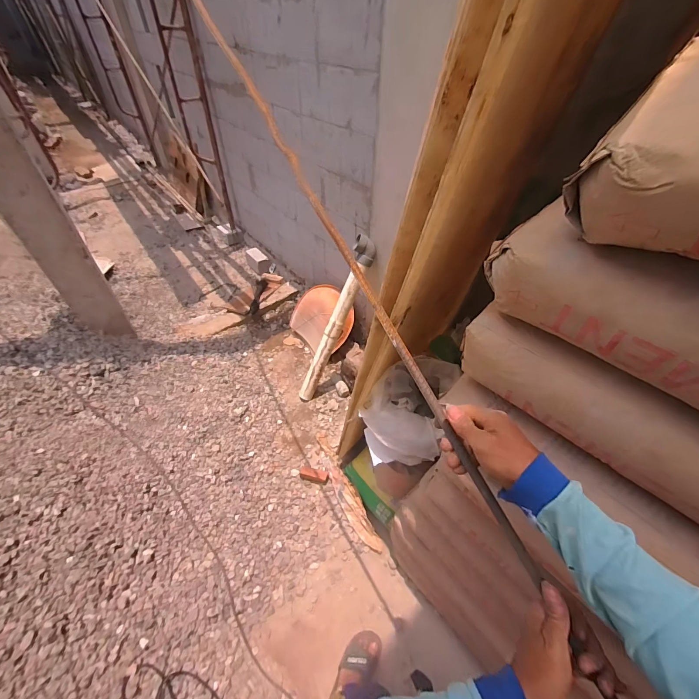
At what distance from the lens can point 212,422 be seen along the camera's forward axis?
164.1 centimetres

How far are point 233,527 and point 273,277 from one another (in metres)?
1.889

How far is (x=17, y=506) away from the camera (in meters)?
1.064

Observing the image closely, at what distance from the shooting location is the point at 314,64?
143.9cm

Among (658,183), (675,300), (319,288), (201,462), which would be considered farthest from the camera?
(319,288)

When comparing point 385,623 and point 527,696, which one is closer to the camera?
point 527,696

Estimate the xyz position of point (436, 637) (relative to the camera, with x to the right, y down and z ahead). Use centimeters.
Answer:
(29.0, 96.7, 112.6)

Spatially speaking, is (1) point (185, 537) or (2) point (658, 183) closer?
(2) point (658, 183)

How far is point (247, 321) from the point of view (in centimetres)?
244.6

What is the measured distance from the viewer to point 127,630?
1.010m

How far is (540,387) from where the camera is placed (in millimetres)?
471

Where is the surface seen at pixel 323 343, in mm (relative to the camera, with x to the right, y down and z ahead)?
(-138, -34, 1772)

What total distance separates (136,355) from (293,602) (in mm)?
1418

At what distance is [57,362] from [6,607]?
99.3 cm

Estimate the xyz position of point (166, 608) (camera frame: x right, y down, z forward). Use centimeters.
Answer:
(-59.5, 84.2, 109.0)

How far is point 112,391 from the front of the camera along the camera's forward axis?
1.563 m

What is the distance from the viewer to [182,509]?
132.1 cm

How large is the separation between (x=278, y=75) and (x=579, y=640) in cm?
222.5

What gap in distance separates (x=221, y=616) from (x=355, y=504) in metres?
0.599

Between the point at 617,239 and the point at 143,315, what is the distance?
2738 mm

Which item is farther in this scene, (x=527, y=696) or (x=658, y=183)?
(x=527, y=696)

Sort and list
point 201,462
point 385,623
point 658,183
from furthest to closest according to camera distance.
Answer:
point 201,462, point 385,623, point 658,183

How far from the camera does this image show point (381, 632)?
115.5cm
